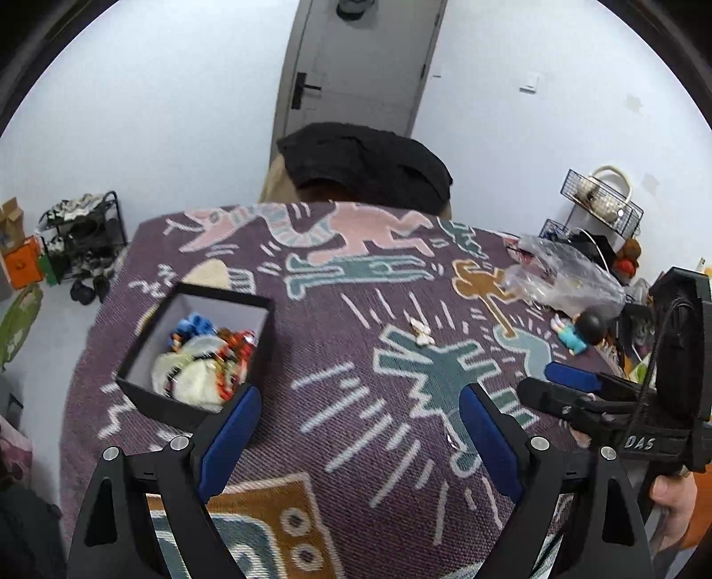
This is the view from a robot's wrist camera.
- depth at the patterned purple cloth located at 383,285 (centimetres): 37.6
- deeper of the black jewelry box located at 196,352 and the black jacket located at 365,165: black jacket
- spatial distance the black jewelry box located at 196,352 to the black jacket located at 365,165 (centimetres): 62.2
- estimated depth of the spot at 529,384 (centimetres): 14.3
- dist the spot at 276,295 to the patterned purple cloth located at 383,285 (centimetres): 14.5
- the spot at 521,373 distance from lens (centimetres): 30.3
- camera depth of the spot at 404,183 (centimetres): 65.0
